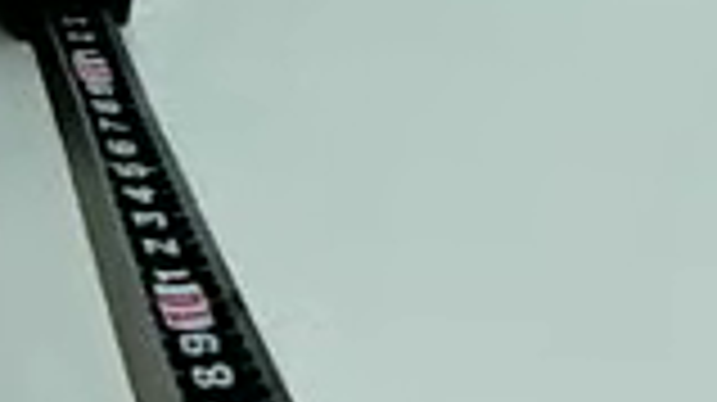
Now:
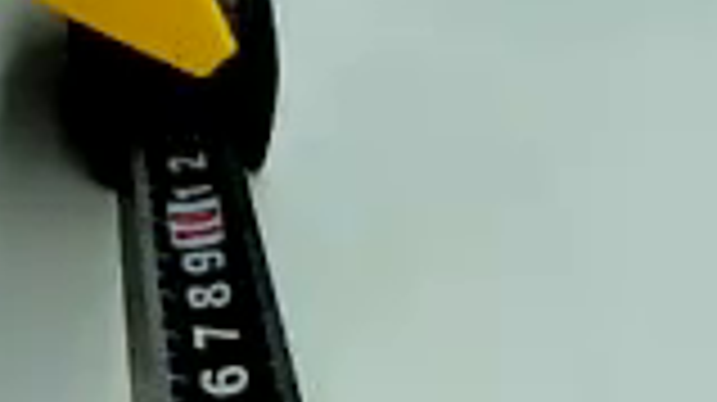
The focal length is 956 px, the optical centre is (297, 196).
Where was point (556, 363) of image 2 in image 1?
[335, 113]
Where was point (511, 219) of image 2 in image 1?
[301, 40]
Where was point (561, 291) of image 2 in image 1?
[336, 76]
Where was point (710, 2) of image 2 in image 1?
out of view
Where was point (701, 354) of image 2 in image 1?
[435, 106]
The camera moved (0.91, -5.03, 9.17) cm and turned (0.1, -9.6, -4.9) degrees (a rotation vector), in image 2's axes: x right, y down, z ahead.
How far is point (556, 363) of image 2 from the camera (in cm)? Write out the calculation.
In image 1: (335, 113)
Lens distortion: too large to triangulate
Depth ≈ 16.9 cm
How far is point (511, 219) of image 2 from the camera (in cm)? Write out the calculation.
In image 1: (301, 40)
Lens distortion: small
With the camera's turn undone = (301, 40) rotated by (-0.1, 9.6, 4.9) degrees = (476, 47)
Parallax in y = 47 - 219 = -172 px
Pixels from centre = 47 - 196 = -149 px
Depth = (focal length · move down - pixels from centre · move ahead) / parallax = (956 · (-5.03) - (-149) · 9.17) / (-172) = (-4808.68 - (-1366.33)) / (-172) = -3442.35 / (-172) = 20.0 cm
